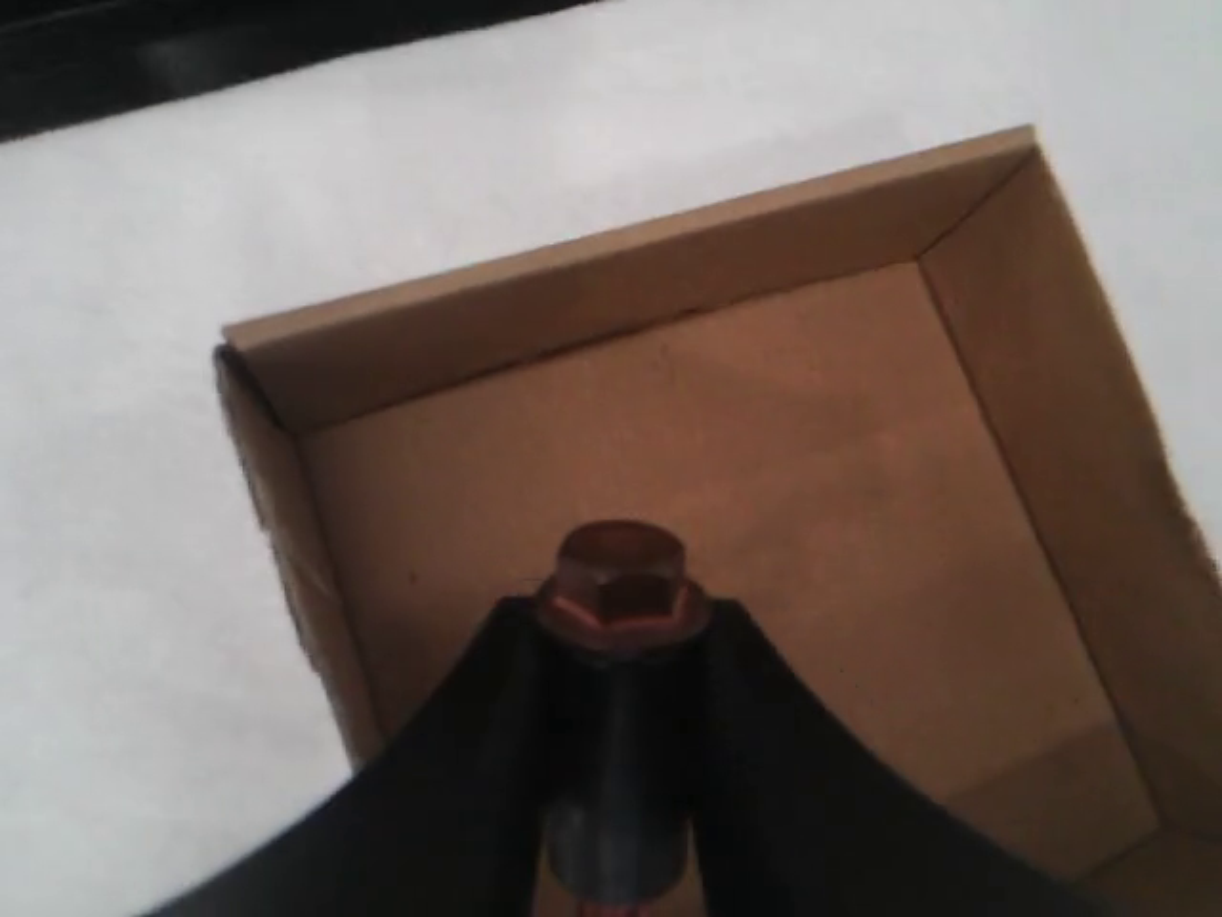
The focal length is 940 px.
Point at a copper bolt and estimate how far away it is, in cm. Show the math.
Location: (621, 597)
Edges: (545, 587), (697, 587)
Span in pixels = 697 - 545 = 152 px
Physical span ≈ 1.7 cm
Distance = focal length * physical span / span in pixels = 940 * 1.7 / 152 = 10.5 cm
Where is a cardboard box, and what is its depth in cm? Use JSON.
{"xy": [860, 377], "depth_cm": 22.8}
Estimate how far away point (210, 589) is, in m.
0.18
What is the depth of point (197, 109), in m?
0.21
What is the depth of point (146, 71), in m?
0.21
